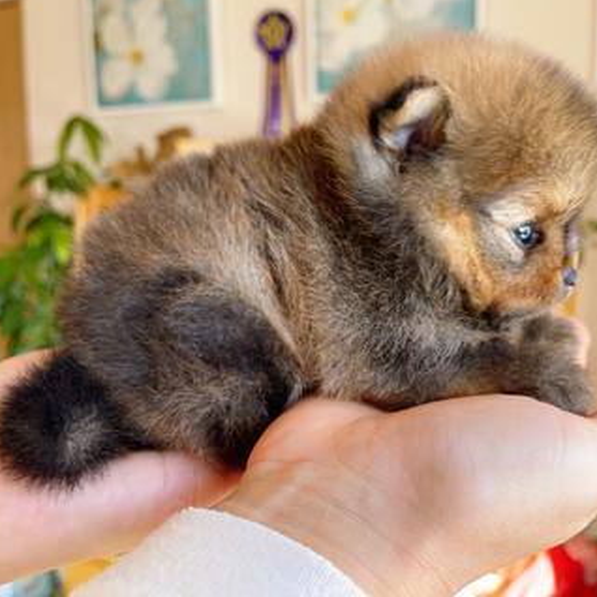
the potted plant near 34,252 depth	204 centimetres.
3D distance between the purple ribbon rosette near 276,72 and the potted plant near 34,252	64 centimetres.
